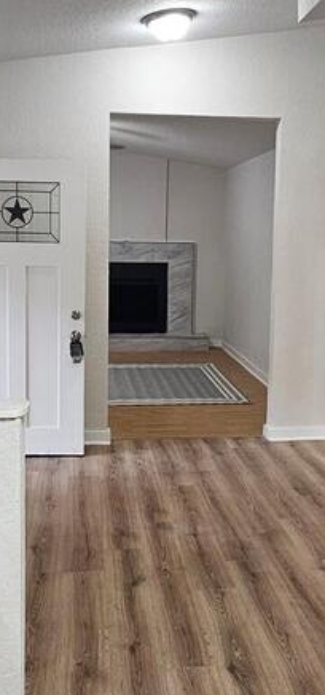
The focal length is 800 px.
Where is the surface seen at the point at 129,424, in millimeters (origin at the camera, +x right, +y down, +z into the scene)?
(-227, 539, 5693)

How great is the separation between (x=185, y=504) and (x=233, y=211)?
5155 mm

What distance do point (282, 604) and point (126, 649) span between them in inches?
26.0

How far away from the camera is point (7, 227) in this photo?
187 inches

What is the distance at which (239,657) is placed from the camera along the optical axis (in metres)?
2.69

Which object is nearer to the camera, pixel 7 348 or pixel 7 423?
pixel 7 423

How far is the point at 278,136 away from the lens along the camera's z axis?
16.9 ft

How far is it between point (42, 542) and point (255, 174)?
496 cm

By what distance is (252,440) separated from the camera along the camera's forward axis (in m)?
5.38

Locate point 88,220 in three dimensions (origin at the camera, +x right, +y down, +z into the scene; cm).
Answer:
(-47, -81, 504)

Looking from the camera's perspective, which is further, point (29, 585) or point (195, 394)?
point (195, 394)

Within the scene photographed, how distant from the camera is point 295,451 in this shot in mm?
5141

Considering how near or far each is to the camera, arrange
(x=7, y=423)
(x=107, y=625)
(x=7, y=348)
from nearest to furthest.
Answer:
(x=7, y=423) → (x=107, y=625) → (x=7, y=348)

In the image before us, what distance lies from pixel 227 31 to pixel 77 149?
3.79ft

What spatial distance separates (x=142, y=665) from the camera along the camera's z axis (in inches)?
104

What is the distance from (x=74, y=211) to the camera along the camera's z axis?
4673 mm

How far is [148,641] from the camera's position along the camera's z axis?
109 inches

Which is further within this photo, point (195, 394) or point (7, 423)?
point (195, 394)

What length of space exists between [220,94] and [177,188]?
13.0 ft

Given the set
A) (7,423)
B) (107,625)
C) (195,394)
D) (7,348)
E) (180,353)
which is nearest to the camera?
(7,423)

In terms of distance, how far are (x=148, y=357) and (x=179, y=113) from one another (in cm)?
379

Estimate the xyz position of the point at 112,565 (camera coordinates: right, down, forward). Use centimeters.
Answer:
(-21, 90, 337)

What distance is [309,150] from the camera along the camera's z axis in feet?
17.0
